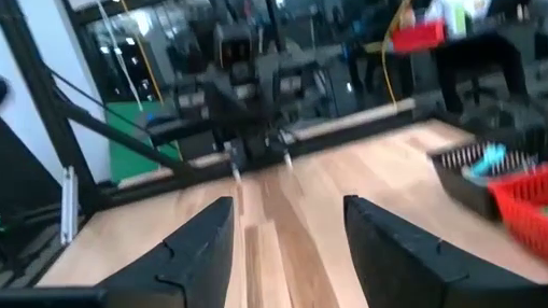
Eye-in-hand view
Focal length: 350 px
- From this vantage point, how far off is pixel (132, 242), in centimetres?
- I'd estimate 55.0 cm.
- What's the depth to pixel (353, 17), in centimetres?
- About 337.4 cm from the camera.
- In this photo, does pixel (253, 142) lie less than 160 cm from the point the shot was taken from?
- Yes
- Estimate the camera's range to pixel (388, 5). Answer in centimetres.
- 337.3 cm.
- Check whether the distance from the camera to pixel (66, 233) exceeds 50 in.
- No
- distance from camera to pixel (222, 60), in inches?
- About 18.5 in.
